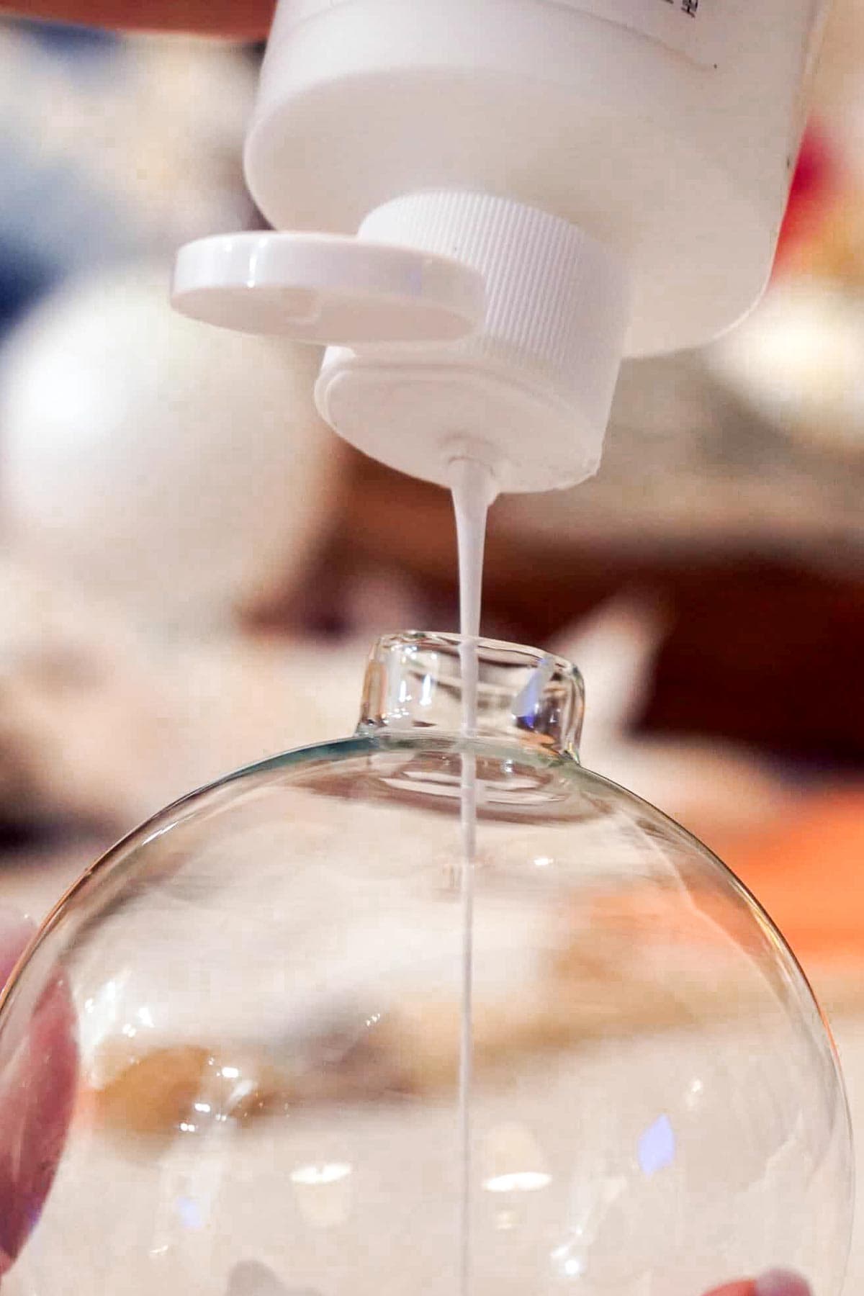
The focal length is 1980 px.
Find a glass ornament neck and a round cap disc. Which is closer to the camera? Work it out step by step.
Glass ornament neck: at (502, 691), depth ~ 17.1 cm
Round cap disc: at (327, 289), depth ~ 14.7 cm
Compare the depths: 14.7 < 17.1
Answer: round cap disc
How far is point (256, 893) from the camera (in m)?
0.161
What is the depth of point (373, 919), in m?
0.158
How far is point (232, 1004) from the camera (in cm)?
15.6
